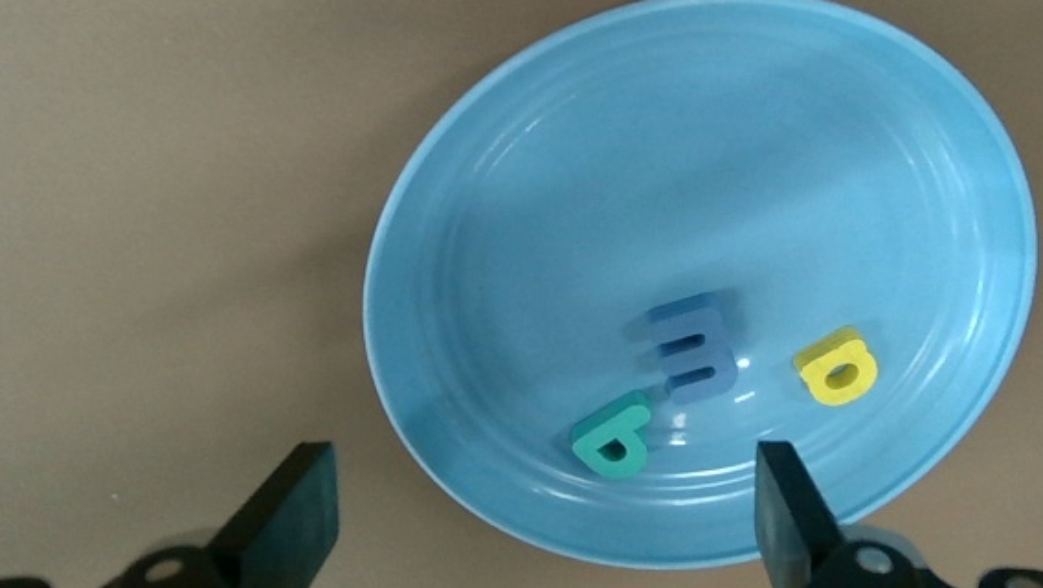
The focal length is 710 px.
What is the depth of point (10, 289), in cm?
21.5
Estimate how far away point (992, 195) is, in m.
0.20
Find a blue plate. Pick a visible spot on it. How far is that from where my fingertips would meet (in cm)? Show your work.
Where the fingertips would meet: pixel (548, 457), depth ≈ 16.4 cm
Blue plate: pixel (768, 153), depth ≈ 21.0 cm
Ahead = object depth - fingertip depth = 21.0 - 16.4 = 4.6 cm
Right of the fingertips ≈ 6.2 cm
Down from the fingertips ≈ -7.2 cm
Distance = sqrt(ahead^2 + right^2 + down^2) = sqrt(4.6^2 + 6.2^2 + (-7.2)^2) = 10.6 cm
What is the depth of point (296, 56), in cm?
19.4
